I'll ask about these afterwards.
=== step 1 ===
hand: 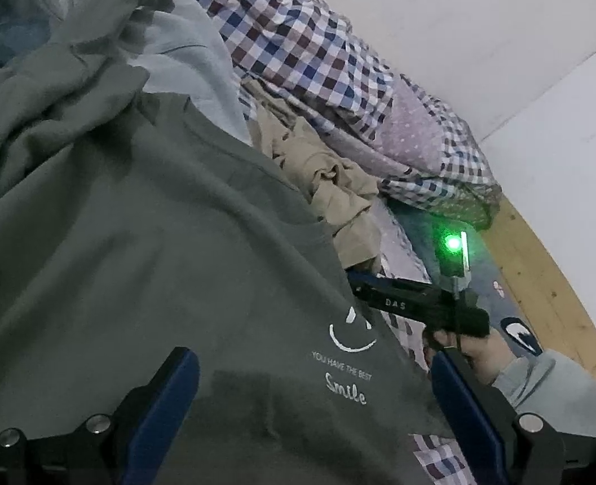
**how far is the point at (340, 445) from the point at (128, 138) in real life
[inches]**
10.5

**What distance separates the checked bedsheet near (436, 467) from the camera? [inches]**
12.5

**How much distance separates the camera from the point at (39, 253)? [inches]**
4.9

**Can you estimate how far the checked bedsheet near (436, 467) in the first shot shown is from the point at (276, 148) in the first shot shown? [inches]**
17.2

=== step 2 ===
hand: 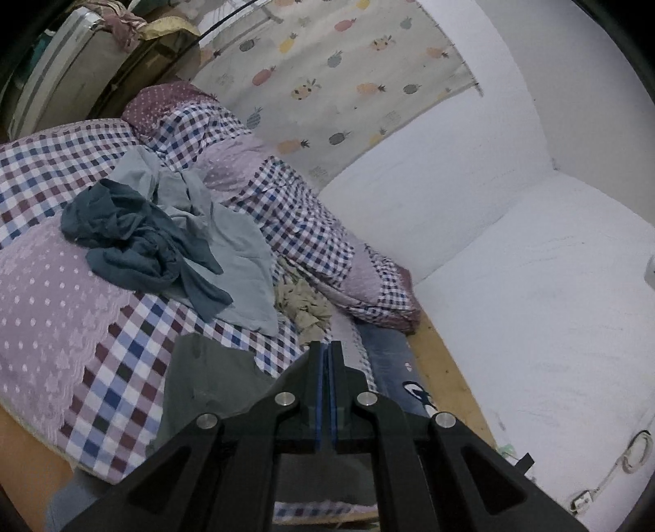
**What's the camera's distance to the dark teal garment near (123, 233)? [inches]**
13.5

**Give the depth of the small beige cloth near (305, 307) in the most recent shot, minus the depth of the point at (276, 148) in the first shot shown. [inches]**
16.8

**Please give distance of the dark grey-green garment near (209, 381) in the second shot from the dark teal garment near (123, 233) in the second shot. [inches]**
12.3

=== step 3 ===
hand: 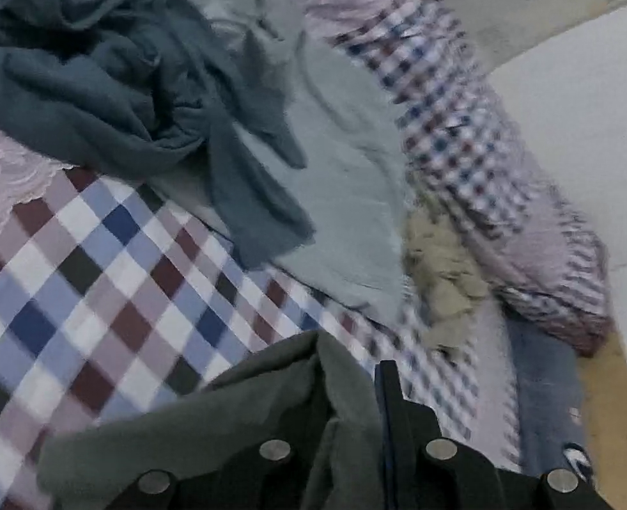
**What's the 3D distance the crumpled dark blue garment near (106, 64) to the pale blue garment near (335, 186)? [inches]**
13.9

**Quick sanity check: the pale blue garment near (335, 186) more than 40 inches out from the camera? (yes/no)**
No

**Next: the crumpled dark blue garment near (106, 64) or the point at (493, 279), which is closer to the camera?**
crumpled dark blue garment near (106, 64)

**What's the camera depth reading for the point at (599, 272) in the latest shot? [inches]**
41.8

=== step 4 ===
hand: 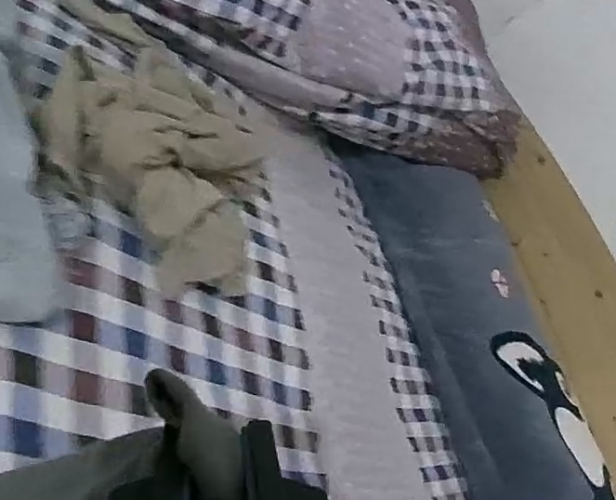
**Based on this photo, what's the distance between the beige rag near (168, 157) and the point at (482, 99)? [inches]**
31.0

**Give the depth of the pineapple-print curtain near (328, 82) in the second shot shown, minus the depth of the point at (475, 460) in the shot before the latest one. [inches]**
40.0

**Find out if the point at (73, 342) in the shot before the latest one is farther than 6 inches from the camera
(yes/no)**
Yes

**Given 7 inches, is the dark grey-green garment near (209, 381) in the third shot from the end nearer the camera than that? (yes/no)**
No

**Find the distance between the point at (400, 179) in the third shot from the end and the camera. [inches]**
57.5

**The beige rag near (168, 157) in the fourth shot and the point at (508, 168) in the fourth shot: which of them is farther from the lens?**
point at (508, 168) in the fourth shot

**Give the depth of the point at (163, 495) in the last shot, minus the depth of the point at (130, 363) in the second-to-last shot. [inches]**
-5.0

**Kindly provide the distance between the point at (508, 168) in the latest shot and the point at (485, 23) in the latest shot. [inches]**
18.8

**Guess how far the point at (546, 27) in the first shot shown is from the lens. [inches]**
40.3

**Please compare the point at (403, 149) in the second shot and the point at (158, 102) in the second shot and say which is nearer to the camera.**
point at (158, 102) in the second shot

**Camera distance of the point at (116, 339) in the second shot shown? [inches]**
11.4

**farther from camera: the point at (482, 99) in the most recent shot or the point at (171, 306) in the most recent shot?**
point at (482, 99) in the most recent shot

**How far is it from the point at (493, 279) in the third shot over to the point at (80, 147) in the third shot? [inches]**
41.5

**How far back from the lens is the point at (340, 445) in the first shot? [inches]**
8.3

